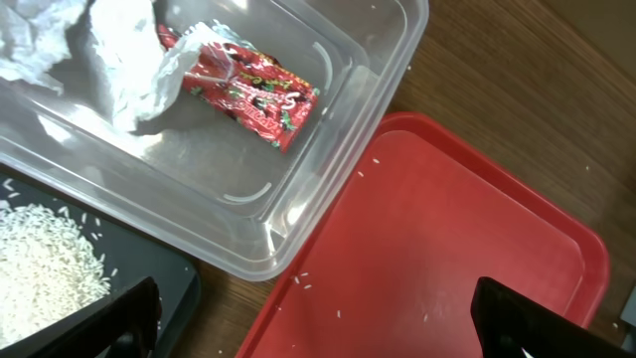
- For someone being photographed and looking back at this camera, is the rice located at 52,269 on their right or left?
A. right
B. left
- A.
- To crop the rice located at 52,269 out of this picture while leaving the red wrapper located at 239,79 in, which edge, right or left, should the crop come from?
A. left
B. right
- A.
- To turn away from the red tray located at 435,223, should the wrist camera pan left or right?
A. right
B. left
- B.
